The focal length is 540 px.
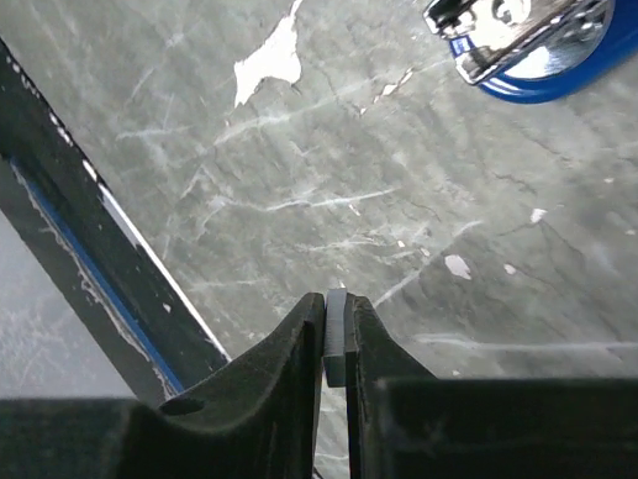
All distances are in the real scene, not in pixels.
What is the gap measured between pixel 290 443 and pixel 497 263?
0.263ft

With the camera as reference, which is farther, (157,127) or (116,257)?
(116,257)

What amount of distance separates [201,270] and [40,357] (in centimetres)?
27.7

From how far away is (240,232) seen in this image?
0.676 feet

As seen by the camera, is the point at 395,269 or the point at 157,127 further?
the point at 157,127

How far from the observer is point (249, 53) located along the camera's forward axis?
0.543 feet

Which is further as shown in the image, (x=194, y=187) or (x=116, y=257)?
(x=116, y=257)

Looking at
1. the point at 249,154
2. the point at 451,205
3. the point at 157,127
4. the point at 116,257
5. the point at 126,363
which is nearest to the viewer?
the point at 451,205

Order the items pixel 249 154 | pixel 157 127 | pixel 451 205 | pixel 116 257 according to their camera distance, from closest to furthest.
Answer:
pixel 451 205, pixel 249 154, pixel 157 127, pixel 116 257

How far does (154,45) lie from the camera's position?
7.60 inches

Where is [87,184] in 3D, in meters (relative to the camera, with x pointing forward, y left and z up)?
(0.268, 0.113, 0.027)

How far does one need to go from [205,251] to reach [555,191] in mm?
147

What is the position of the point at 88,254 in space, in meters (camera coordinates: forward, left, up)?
(0.301, 0.126, -0.008)

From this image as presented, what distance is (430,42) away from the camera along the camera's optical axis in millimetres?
126

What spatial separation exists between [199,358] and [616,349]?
19.6 cm

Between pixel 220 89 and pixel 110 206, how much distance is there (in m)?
0.110

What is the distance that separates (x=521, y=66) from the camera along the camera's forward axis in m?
0.104

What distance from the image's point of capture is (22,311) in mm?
416

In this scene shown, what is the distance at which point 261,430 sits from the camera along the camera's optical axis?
6.1 cm

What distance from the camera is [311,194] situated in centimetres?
17.3

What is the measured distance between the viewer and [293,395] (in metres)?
0.086

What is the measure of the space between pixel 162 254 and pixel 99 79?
0.079 meters

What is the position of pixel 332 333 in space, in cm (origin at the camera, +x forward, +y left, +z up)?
(13.5, -0.4, -2.4)
